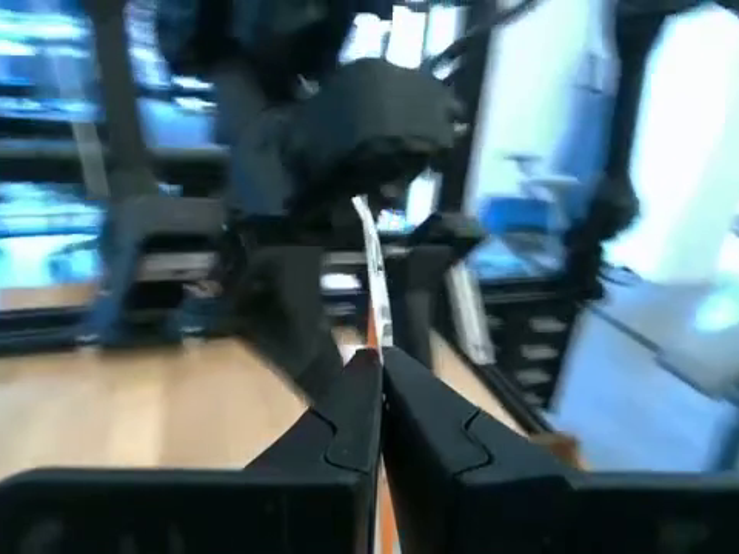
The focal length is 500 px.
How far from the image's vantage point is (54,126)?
2.466 ft

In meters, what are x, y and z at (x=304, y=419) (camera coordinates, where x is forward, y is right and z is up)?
(0.070, -0.009, -0.020)

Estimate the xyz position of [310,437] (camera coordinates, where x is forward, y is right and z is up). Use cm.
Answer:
(6.4, -0.8, -2.1)

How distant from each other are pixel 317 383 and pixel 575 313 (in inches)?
23.23

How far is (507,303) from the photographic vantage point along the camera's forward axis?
0.671 metres

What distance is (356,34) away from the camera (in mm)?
237

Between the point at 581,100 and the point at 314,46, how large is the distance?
2.793 metres

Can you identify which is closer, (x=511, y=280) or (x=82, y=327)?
(x=82, y=327)

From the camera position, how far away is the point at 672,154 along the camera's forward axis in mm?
2661

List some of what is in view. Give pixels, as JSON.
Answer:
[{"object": "white-and-orange sachet", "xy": [374, 285]}]

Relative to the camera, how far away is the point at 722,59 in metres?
2.497

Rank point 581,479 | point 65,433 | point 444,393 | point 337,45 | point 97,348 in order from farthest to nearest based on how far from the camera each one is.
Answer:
point 97,348, point 65,433, point 337,45, point 444,393, point 581,479

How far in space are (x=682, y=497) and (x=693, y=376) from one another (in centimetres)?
75.6

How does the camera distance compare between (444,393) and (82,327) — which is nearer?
(444,393)

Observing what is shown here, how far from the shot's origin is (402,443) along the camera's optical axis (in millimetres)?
80

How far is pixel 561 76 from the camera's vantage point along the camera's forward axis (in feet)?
8.584

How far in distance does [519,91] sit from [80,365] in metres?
2.593

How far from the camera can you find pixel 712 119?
102.10 inches
